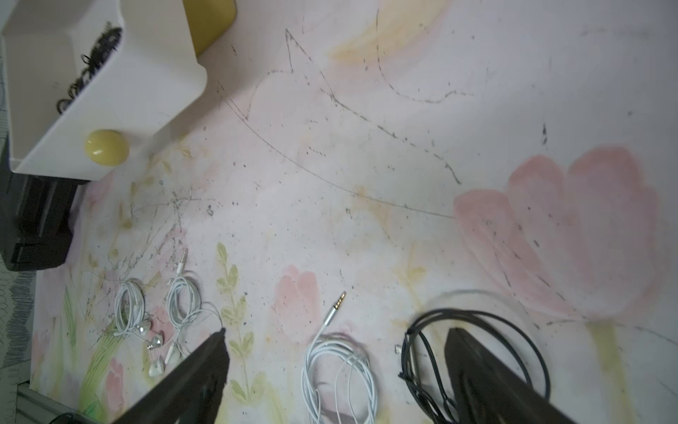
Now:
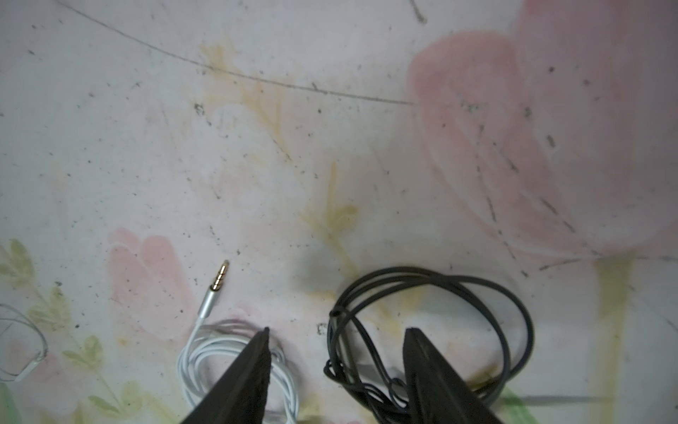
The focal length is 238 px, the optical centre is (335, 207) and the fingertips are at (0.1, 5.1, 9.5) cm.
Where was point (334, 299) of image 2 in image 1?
[407, 327]
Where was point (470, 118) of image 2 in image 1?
[487, 227]
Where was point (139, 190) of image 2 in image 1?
[307, 246]
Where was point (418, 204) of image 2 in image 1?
[461, 270]
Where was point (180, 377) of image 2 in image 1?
[300, 370]
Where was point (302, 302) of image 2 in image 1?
[386, 327]
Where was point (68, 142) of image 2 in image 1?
[281, 220]
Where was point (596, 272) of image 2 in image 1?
[589, 332]
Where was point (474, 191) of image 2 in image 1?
[494, 267]
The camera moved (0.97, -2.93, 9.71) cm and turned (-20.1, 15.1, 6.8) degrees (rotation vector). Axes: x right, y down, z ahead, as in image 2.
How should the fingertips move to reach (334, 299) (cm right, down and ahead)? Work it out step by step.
In image 1: (407, 327)
Lens distortion: small
Corrected for the turn = (407, 327) rotated by (20.1, -15.1, -6.8) degrees = (345, 227)
Parallax in y = 227 - 299 = -72 px
Pixels from centre = 227 - 207 = 20 px
Depth = (focal length * move down - pixels from centre * move ahead) / parallax = (238 * (-2.93) - 20 * 9.71) / (-72) = (-697.34 - 194.2) / (-72) = -891.54 / (-72) = 12.4 cm
Right of the camera ~ -0.1 cm
Down from the camera ~ 4.5 cm
From the fingertips = (right, down, depth) - fingertips = (-0.1, 4.5, 12.4) - (0.1, 5.1, 9.5) = (-0.2, -0.6, 2.9) cm
Is that point where the fingertips would close? no
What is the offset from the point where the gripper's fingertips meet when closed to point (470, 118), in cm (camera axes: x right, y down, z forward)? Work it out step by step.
In image 1: (487, 227)
Lens distortion: small
Corrected for the turn = (487, 227) rotated by (20.1, -15.1, -6.8) degrees = (410, 131)
Parallax in x = 410 - 470 = -60 px
Pixels from centre = 410 - 335 = 75 px
Depth = (focal length * move right - pixels from centre * move ahead) / parallax = (238 * 0.97 - 75 * 9.71) / (-60) = (230.86 - 728.25) / (-60) = -497.39 / (-60) = 8.3 cm
Right of the camera ~ 4.7 cm
Down from the camera ~ -2.9 cm
From the fingertips = (right, down, depth) - fingertips = (4.7, -2.9, 8.3) - (0.1, 5.1, 9.5) = (4.6, -8.0, -1.2) cm
Is that point where the fingertips would close? no
